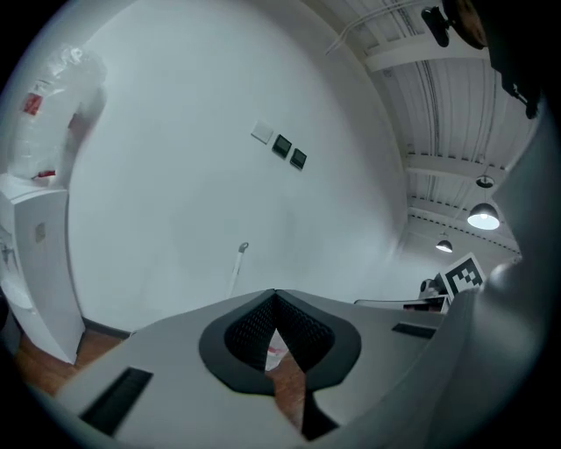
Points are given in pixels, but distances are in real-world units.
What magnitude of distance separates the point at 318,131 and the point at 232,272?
3.169 feet

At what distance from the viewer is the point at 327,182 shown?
861 mm

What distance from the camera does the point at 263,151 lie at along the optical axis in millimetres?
574

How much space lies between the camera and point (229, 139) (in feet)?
1.58

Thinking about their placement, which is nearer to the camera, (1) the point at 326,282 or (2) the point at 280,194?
(2) the point at 280,194

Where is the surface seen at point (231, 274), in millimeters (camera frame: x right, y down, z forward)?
(-253, 266, 652)

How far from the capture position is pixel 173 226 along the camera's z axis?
45.3cm

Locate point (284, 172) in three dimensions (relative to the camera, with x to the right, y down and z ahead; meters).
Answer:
(0.025, -0.271, 0.665)

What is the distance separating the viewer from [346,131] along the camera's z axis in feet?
2.80

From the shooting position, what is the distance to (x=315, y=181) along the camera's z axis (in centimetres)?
79.6

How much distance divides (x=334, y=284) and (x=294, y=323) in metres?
1.56

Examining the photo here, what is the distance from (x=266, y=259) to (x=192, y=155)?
2.072ft

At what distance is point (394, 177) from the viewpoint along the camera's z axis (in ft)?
5.80

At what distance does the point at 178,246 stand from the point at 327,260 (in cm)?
108.5

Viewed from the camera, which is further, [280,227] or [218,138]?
[280,227]

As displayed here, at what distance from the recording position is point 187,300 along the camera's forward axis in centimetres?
54.3

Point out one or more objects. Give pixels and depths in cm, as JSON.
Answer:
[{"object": "thin broom handle", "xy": [236, 268], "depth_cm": 65.4}]

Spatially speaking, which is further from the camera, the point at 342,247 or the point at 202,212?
the point at 342,247
